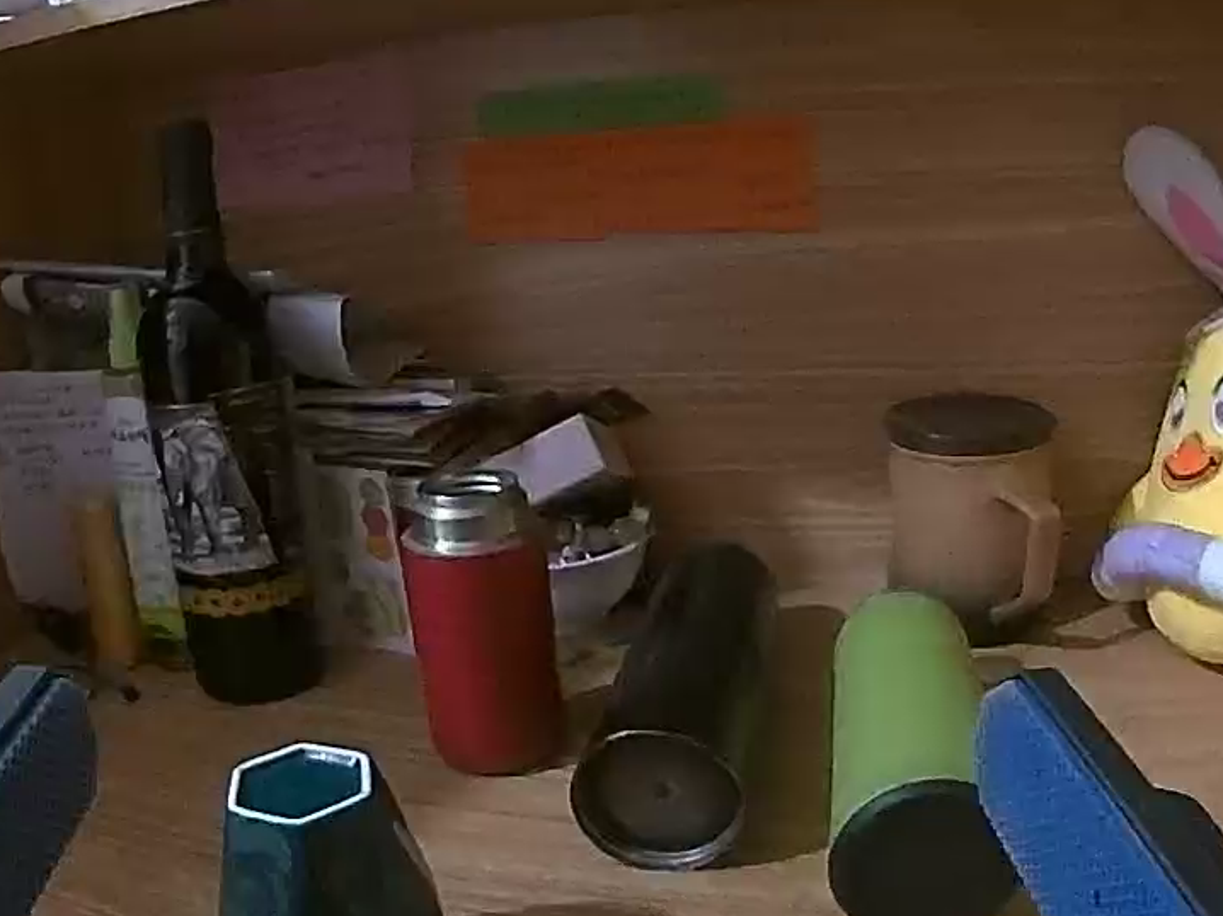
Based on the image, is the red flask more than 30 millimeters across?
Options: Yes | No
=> Yes
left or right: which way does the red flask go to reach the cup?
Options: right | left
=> right
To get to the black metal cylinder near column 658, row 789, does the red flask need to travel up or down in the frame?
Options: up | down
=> down
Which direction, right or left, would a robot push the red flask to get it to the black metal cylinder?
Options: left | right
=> right
